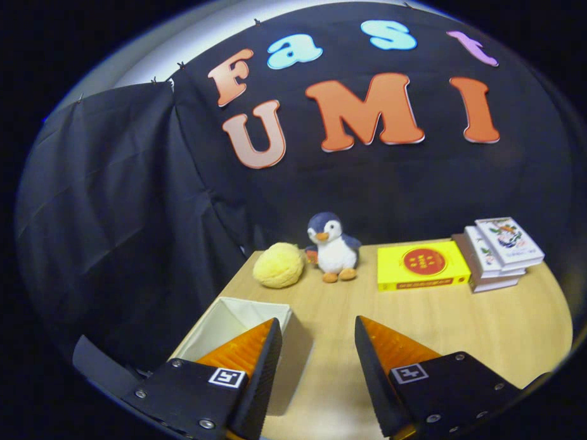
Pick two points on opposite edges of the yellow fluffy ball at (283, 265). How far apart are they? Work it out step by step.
True size ≈ 15.0 cm
Endpoints: (253, 265), (303, 265)
Apparent size = 303 - 253 = 50 px
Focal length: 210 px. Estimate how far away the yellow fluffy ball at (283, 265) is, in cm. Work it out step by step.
Depth = focal length · true size / apparent size = 210 · 15.0 / 50 = 63.0 cm
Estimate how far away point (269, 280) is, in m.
0.589
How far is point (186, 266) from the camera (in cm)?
92.2
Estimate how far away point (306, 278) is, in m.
0.635
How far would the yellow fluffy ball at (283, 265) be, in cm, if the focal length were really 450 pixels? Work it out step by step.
Depth = focal length · true size / apparent size = 450 · 15.0 / 50 = 135.0 cm
